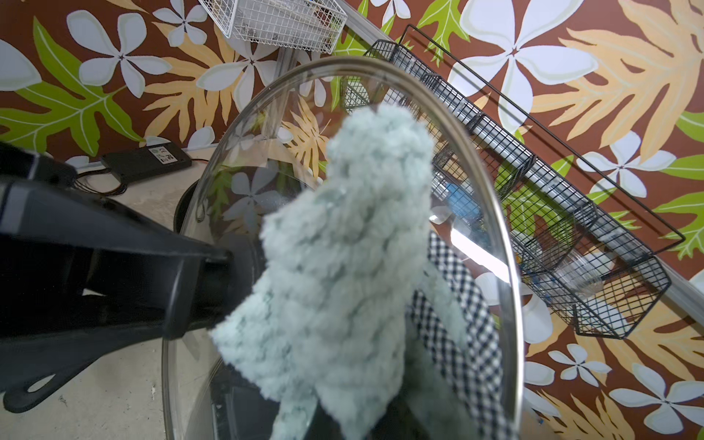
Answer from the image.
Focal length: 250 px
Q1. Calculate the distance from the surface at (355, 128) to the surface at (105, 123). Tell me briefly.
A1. Straight-line distance, the surface at (355, 128) to the surface at (105, 123): 682mm.

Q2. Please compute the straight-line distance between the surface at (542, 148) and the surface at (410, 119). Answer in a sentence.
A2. The segment joining the surface at (542, 148) and the surface at (410, 119) has a length of 521mm.

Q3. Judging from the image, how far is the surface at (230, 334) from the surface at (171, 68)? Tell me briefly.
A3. Straight-line distance, the surface at (230, 334) to the surface at (171, 68): 640mm.

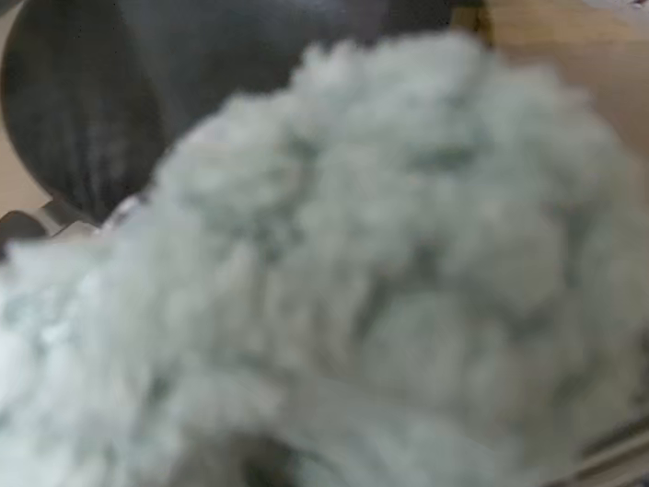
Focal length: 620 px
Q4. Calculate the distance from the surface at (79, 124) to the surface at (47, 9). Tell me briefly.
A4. Straight-line distance, the surface at (79, 124) to the surface at (47, 9): 88mm.

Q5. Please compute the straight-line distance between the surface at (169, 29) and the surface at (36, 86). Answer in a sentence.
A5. The segment joining the surface at (169, 29) and the surface at (36, 86) has a length of 125mm.

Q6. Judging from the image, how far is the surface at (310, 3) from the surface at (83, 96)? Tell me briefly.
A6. Straight-line distance, the surface at (310, 3) to the surface at (83, 96): 186mm.

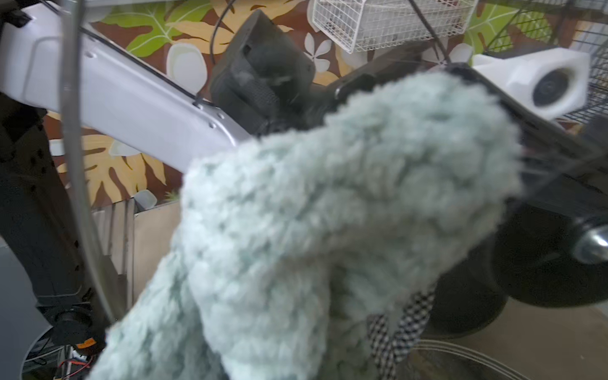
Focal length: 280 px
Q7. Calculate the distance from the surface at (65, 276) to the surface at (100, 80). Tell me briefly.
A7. Straight-line distance, the surface at (65, 276) to the surface at (100, 80): 223mm.

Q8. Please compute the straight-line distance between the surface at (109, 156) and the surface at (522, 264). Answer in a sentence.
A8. The segment joining the surface at (109, 156) and the surface at (522, 264) has a length of 658mm.

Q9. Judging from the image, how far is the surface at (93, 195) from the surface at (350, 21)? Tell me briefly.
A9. Straight-line distance, the surface at (93, 195) to the surface at (350, 21): 624mm.

